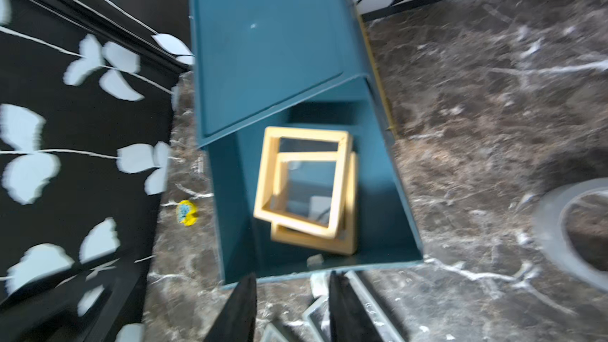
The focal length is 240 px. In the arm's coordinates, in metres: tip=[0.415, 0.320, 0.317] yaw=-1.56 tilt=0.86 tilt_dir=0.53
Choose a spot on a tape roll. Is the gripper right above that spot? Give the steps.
Tape roll: pixel (545, 230)
Spot straight below the gripper: (395, 235)
Error right in the picture ≈ 0.153 m
Error up in the picture ≈ 0.012 m
Picture right, in the arm's axes = (cos(yaw), sin(yaw)) = (cos(-1.56), sin(-1.56)) = (0.011, -1.000)
Picture up, in the arm's axes = (-sin(yaw), cos(yaw)) = (1.000, 0.011)
Move = error right · picture right + error up · picture up = 0.153 · (0.011, -1.000) + 0.012 · (1.000, 0.011) = (0.014, -0.153) m
New position = tip + move = (0.415, 0.320) + (0.014, -0.153) = (0.429, 0.167) m
Length of the move = √(0.014² + (-0.153)²) = 0.154 m
Lined up (within 0.02 m)? 0.154 ≥ 0.02, so no
